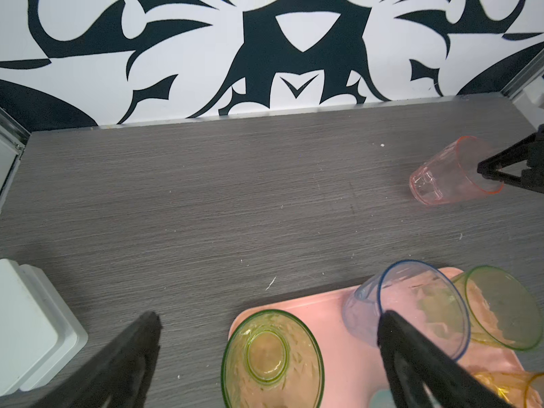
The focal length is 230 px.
Query: From where this photo was taken, how far away is the spot at pixel column 117, row 132? Use cm. A rough figure will do.
Result: 46
Query: Range to the spot at pixel column 234, row 105? Use cm. A rough figure will do.
Result: 51
Query: What is the depth value of the spot at pixel column 307, row 101? Use cm. A rough figure will do.
Result: 54
Query: 4 cm: is the spot at pixel column 399, row 363 farther than that from the camera? (yes/no)
Result: Yes
Query: what depth is the spot at pixel column 255, row 32 at
Use cm. A rough figure will do.
Result: 40
